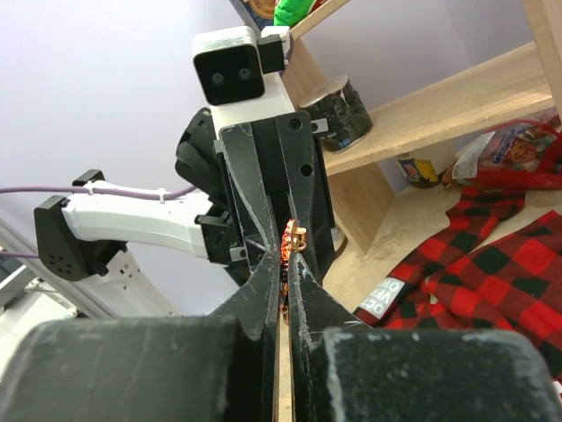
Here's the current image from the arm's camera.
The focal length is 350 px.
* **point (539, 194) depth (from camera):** 55.3 centimetres.
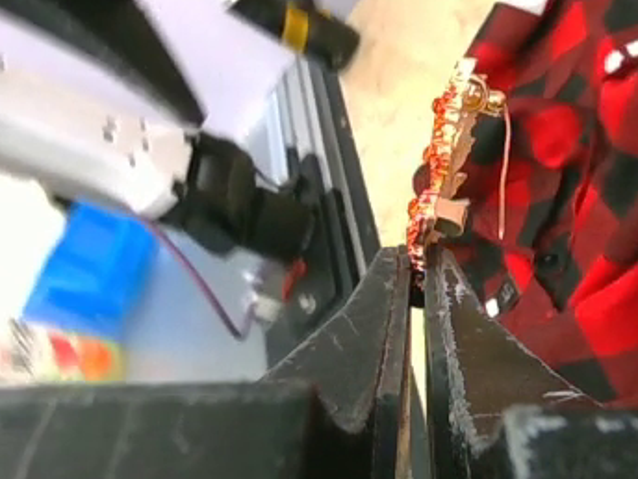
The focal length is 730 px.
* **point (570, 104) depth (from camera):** 41.2 centimetres.
